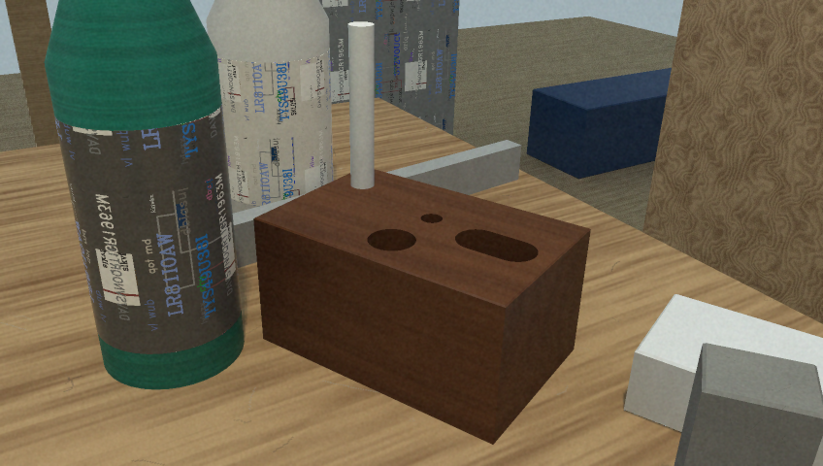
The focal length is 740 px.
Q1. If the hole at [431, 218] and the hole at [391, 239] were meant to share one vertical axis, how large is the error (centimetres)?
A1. 2

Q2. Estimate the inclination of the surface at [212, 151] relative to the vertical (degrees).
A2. 0

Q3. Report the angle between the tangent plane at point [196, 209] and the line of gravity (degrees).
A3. 0

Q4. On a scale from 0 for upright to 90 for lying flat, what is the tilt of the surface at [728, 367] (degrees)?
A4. 90

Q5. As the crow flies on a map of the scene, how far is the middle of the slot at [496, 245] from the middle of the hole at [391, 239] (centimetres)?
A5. 4

